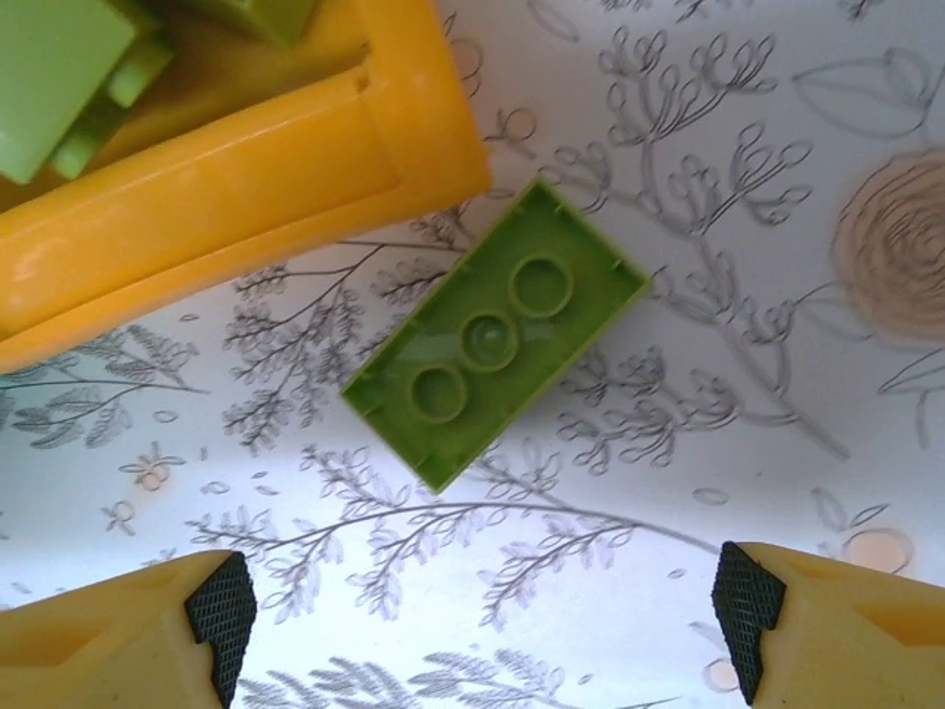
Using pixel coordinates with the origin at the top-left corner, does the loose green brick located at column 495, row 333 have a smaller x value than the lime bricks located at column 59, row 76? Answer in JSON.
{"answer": "no"}
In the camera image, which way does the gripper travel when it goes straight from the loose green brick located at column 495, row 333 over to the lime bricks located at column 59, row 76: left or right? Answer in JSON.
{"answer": "left"}
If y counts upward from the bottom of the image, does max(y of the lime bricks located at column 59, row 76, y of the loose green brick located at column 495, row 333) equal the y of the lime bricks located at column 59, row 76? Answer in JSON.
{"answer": "yes"}
